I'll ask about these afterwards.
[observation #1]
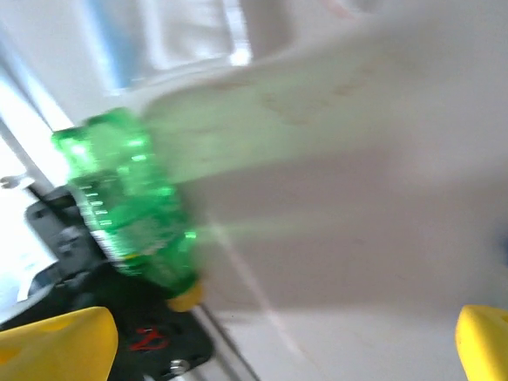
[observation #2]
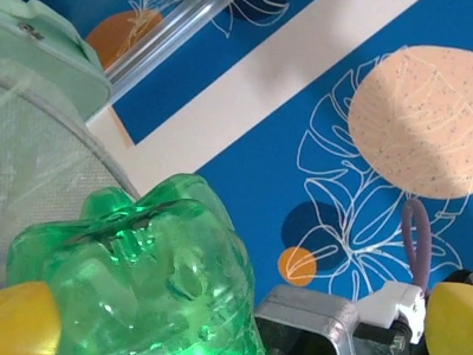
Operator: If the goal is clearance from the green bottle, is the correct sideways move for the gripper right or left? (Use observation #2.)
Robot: right
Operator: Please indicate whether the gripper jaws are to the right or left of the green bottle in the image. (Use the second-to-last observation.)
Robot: right
